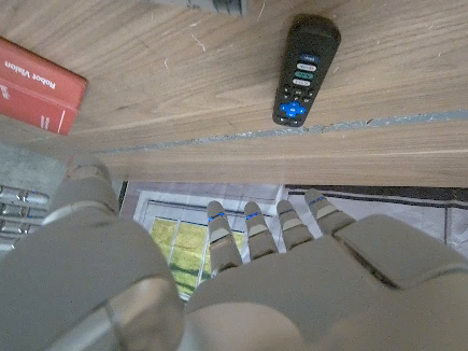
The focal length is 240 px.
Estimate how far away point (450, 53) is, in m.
0.195
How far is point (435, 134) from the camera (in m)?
0.305
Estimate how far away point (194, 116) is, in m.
0.365
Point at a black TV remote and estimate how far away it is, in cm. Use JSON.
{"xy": [313, 39], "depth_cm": 18.2}
